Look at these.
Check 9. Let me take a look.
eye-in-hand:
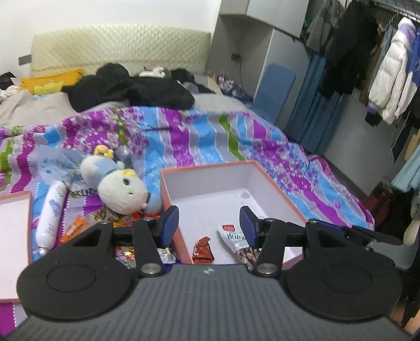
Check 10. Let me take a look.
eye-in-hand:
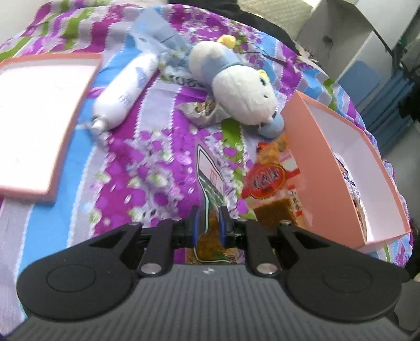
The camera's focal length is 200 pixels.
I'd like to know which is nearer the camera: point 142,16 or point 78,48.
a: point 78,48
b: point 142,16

b

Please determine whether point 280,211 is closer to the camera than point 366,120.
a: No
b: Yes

b

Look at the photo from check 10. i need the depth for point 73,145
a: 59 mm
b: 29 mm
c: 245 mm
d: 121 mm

c

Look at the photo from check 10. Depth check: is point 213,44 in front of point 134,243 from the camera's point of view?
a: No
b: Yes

a

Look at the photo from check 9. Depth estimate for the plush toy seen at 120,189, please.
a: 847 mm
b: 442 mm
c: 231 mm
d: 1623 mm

b

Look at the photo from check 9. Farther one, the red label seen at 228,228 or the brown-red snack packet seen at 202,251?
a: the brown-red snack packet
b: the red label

b

